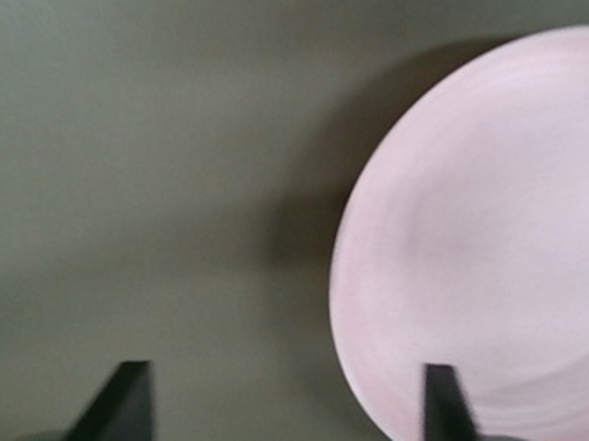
how far do my fingers have to go to hit the pink plate at pixel (563, 230), each way
A rough figure will do.
12 cm right; 2 cm up; 14 cm forward
